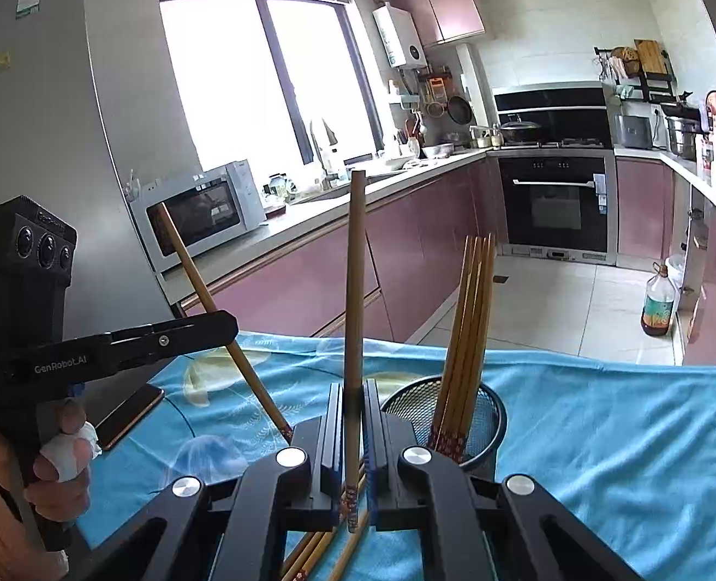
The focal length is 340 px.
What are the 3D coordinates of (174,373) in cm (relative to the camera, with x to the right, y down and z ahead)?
(-33.4, 14.7, 53.3)

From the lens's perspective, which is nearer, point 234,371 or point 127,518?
point 127,518

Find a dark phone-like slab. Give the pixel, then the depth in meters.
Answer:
(129, 413), 0.435 meters

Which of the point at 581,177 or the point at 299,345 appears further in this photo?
the point at 581,177

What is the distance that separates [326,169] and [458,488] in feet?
5.956

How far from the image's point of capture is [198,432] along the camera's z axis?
381 mm

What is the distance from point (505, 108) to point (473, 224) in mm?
1124

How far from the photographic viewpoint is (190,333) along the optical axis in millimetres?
153

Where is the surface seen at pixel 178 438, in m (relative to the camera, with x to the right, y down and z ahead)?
(-0.244, 0.198, 0.375)

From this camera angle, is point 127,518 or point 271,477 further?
point 127,518

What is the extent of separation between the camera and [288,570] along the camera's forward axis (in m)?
0.196

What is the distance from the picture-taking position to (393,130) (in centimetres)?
225.2

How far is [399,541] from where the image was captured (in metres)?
0.209

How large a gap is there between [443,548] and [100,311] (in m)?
0.746

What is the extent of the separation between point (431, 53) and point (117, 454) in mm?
3199

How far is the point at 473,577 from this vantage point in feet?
0.132

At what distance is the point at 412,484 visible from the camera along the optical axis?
0.235ft

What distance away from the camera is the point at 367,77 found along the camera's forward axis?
84.98 inches

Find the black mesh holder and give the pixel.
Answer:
(484, 423)
